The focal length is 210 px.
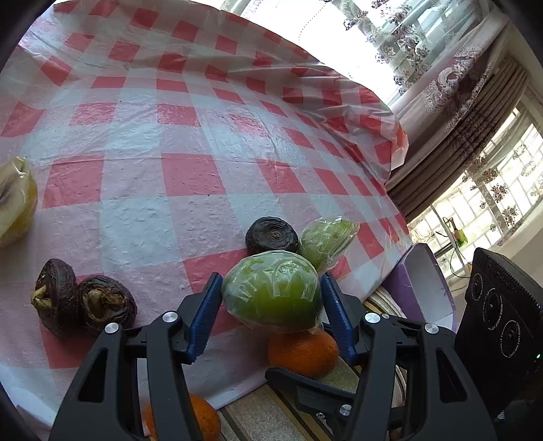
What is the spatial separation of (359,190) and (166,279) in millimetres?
375

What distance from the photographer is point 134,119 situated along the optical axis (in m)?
0.179

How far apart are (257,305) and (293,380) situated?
4.8 centimetres

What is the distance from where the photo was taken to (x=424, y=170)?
1326 mm

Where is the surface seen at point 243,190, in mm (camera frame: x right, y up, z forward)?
(-29, 35, 207)

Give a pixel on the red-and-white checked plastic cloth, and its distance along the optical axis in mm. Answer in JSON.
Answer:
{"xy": [170, 136], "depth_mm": 195}

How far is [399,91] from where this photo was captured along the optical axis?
0.869 meters

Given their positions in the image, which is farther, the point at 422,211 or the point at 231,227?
the point at 422,211

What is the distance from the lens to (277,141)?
12.35 inches

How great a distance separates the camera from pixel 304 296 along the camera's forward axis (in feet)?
0.314

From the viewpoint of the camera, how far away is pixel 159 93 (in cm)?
23.4

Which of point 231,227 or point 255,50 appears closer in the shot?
point 231,227

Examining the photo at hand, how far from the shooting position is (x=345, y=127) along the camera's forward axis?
0.510 metres

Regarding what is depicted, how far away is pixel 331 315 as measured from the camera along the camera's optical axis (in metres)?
0.093

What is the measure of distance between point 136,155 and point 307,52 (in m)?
0.640

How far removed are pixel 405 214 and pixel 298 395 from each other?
1.807 meters

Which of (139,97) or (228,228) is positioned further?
(139,97)

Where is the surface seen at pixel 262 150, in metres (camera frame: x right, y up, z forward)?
(-0.014, 0.101, 0.273)
